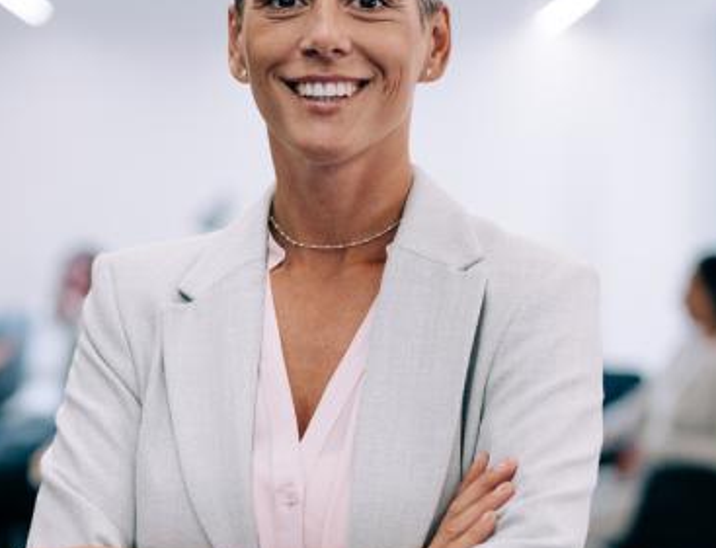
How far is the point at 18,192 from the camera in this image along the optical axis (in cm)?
840

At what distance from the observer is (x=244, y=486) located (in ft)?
4.31

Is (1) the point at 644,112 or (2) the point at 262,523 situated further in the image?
(1) the point at 644,112

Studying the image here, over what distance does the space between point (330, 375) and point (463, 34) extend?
6.81 m

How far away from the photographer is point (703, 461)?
4779mm

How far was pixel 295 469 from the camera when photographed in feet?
4.35

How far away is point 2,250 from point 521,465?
24.3 feet

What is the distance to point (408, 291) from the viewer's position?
1.36 meters

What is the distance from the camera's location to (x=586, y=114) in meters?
7.93

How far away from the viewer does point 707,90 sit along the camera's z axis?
7.98 metres

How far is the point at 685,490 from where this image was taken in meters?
4.75

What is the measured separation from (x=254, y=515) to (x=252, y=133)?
6728mm

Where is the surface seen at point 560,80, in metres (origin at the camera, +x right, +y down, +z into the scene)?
(1.14, -1.09, 7.96)

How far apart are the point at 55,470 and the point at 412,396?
38cm

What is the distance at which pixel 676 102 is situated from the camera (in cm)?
797

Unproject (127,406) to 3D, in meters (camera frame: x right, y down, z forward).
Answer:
(-0.24, 0.14, 1.42)

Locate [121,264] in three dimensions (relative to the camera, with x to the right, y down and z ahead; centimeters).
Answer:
(-25, -1, 147)

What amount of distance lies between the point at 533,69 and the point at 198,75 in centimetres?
198

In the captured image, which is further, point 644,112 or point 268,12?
point 644,112

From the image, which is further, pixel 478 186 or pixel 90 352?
pixel 478 186

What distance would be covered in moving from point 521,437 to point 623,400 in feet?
16.1
